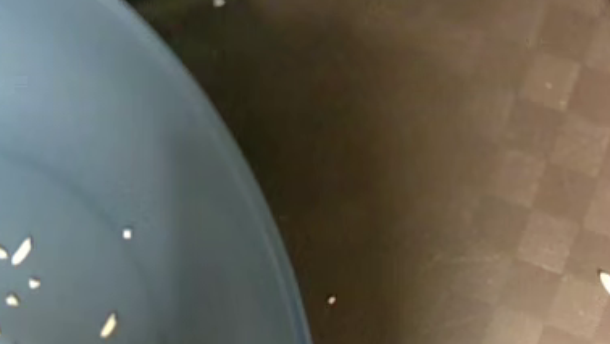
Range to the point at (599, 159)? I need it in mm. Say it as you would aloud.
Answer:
One hundred twenty-six millimetres
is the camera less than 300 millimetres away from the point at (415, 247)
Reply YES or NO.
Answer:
YES
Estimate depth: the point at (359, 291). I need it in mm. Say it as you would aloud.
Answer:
One hundred twenty-eight millimetres
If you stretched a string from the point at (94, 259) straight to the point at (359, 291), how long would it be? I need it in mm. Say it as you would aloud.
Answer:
Sixty-eight millimetres
